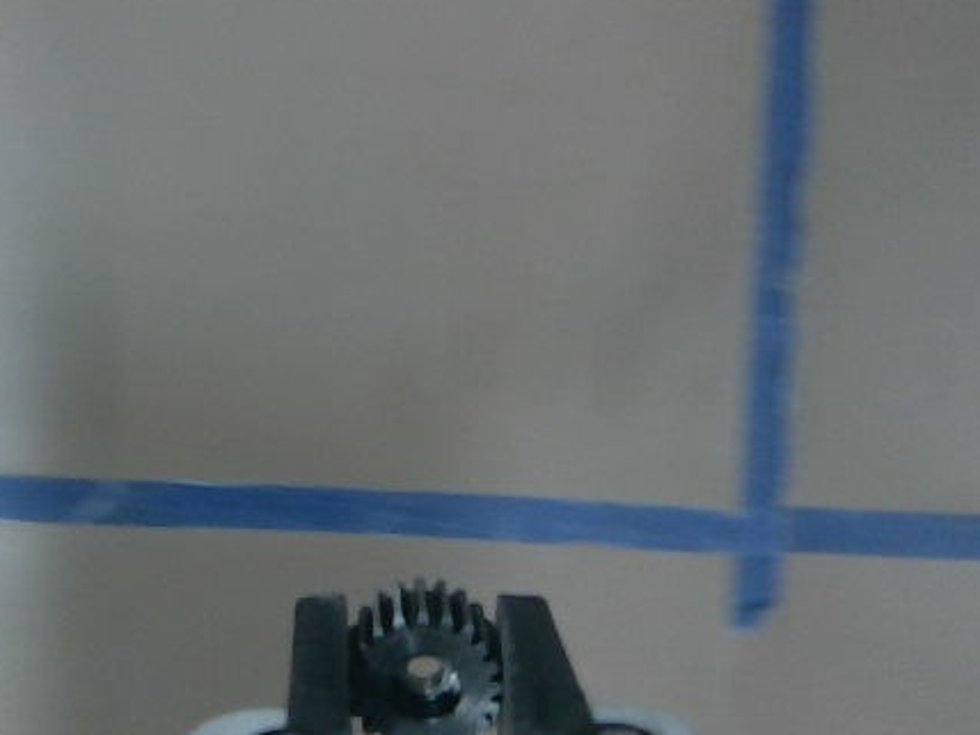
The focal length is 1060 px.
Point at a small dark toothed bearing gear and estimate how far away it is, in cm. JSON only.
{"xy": [427, 660], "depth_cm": 14.2}
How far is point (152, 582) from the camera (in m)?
0.230
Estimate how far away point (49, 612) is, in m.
0.231
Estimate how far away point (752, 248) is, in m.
0.216
